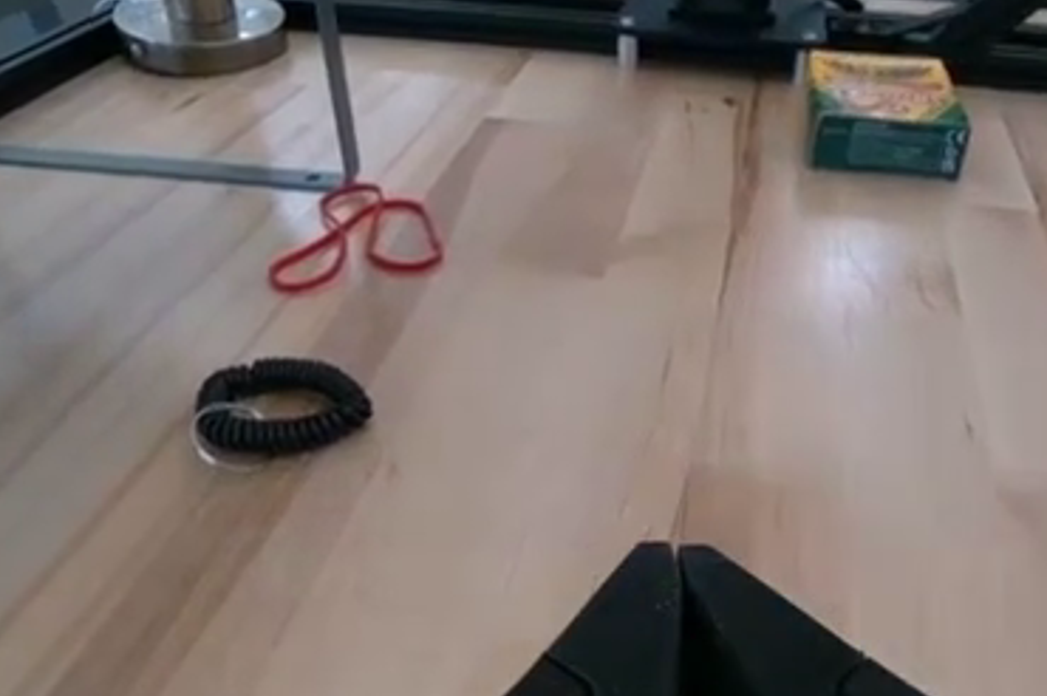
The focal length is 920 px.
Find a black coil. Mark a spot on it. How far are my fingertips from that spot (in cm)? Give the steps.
Where the fingertips would meet: at (681, 592), depth: about 11.0 cm
Black coil: at (253, 437), depth: about 27.5 cm
Ahead = object depth - fingertip depth = 27.5 - 11.0 = 16.5 cm
Right of the fingertips: about -11.3 cm
Down from the fingertips: about -1.8 cm
Total distance = sqrt(ahead^2 + right^2 + down^2) = sqrt(16.5^2 + (-11.3)^2 + (-1.8)^2) = 20.1 cm
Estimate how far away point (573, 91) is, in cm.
52.4
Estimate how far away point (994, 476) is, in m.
0.280
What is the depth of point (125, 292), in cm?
35.1
